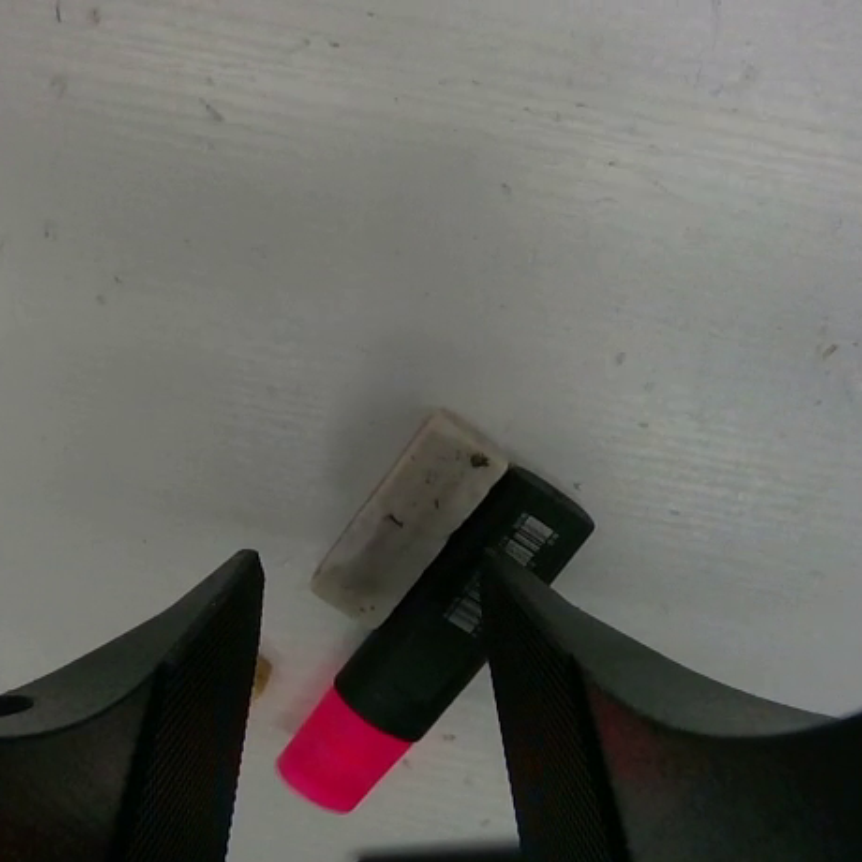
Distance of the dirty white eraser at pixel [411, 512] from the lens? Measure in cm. 16.9 cm
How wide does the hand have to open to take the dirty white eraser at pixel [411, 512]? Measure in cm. 2.0 cm
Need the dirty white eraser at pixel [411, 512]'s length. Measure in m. 0.055 m
